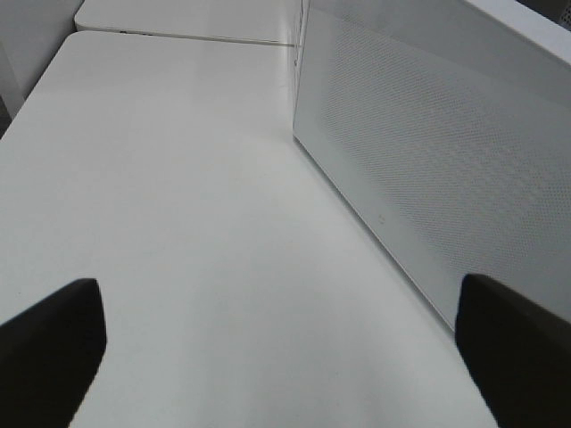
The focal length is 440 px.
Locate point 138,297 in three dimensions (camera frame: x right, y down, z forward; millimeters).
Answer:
(-127, 90, 388)

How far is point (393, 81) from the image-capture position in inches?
13.86

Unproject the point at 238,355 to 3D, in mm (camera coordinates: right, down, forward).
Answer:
(-37, 131, 359)

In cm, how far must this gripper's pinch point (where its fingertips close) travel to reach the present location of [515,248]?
23.8

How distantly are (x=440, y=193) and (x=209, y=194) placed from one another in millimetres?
239

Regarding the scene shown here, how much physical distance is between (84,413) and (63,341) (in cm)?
27.5

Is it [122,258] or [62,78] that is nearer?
[122,258]

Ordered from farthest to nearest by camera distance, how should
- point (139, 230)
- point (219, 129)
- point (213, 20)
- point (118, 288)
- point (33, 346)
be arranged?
point (213, 20)
point (219, 129)
point (139, 230)
point (118, 288)
point (33, 346)

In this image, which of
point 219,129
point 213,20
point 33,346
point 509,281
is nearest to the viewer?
point 33,346

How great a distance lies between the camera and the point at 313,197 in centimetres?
48.0

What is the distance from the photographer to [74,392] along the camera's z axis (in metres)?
0.104

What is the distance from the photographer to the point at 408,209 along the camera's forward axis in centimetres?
38.9

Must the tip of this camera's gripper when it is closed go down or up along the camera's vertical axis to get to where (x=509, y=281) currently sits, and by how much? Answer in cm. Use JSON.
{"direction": "down", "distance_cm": 2.9}

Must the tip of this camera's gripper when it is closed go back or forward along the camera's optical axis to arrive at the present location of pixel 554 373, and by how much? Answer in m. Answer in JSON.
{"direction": "back", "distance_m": 0.037}

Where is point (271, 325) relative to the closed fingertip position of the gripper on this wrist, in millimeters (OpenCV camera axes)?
(-10, 81, 258)

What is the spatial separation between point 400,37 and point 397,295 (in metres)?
0.224

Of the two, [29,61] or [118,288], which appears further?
[29,61]

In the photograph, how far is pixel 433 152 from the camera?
13.37 inches

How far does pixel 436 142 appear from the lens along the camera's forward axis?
332 mm

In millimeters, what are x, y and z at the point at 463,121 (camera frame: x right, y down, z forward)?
(123, -50, 304)

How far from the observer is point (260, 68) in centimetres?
63.8

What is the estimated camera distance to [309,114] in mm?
490

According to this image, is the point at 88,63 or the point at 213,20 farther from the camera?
the point at 213,20

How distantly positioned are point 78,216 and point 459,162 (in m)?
0.356

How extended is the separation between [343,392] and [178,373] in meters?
0.130

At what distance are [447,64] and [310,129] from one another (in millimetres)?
213

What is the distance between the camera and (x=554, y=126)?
249 millimetres
